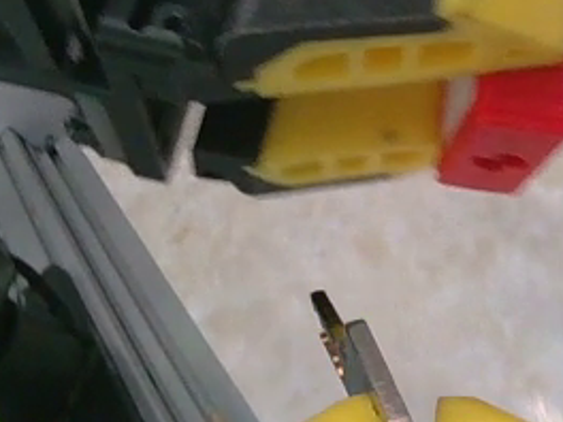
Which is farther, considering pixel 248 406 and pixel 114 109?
pixel 248 406

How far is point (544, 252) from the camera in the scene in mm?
376

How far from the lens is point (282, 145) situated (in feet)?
0.63

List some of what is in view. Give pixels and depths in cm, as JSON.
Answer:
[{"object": "small silver metal key", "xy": [367, 363], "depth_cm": 9.6}]

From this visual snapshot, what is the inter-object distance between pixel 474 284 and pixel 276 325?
11.2cm

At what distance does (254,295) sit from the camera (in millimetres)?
469

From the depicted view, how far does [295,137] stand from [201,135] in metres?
0.02

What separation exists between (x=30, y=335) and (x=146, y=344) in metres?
0.07

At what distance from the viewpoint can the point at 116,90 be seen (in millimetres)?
160

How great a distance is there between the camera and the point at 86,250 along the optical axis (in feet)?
1.96

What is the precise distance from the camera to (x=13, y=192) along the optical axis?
2.265ft

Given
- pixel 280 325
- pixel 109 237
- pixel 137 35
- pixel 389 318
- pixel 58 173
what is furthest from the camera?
pixel 58 173

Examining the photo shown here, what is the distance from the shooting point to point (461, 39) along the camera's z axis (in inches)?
5.69

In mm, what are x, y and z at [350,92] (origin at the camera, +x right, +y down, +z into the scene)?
(16, -28, 194)

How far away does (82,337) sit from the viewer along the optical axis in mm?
508

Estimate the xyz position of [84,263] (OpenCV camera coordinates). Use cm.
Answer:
(-12.9, 3.3, 58.4)

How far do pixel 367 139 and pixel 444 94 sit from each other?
21 mm
